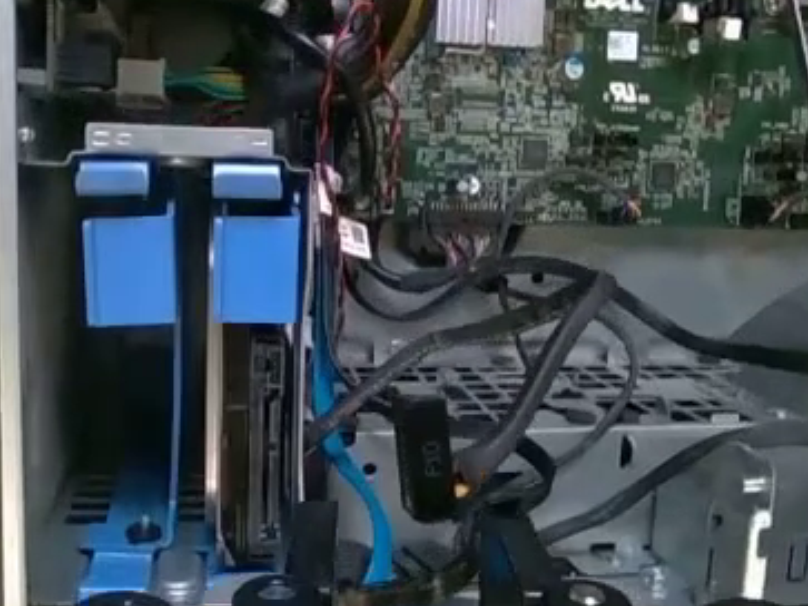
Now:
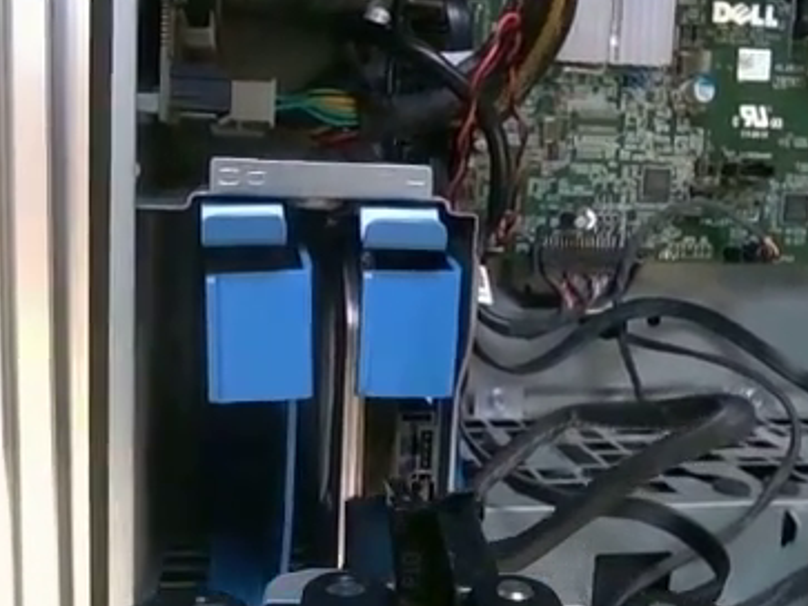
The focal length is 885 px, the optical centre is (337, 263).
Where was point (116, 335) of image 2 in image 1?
[4, 265]
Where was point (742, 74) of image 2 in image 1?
[611, 54]
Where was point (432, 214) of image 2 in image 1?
[274, 170]
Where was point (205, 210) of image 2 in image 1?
[82, 166]
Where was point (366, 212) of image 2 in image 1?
[217, 168]
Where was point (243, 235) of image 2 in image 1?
[112, 186]
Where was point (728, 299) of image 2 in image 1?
[604, 258]
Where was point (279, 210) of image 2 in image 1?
[144, 166]
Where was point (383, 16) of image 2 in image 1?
[282, 3]
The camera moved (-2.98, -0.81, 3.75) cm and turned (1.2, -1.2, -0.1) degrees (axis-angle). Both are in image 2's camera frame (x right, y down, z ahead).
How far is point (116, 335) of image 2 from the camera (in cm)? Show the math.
In image 1: (4, 265)
Lens distortion: small
Corrected for the turn = (4, 265) rotated by (-1.2, 1.2, 0.1) degrees = (25, 283)
Disparity in x = 25 - 116 = -91 px
Pixels from centre = 25 - 337 = -312 px
Depth = (focal length * move right - pixels from centre * move ahead) / disparity = (885 * (-2.98) - (-312) * 3.75) / (-91) = (-2637.3 - (-1170)) / (-91) = -1467.3 / (-91) = 16.1 cm
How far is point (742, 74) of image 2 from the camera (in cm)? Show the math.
In image 1: (611, 54)
Lens distortion: small
Corrected for the turn = (611, 54) rotated by (-1.2, 1.2, 0.1) degrees = (630, 73)
Disparity in x = 630 - 742 = -112 px
Pixels from centre = 630 - 337 = 293 px
Depth = (focal length * move right - pixels from centre * move ahead) / disparity = (885 * (-2.98) - 293 * 3.75) / (-112) = (-2637.3 - 1098.75) / (-112) = -3736.05 / (-112) = 33.4 cm
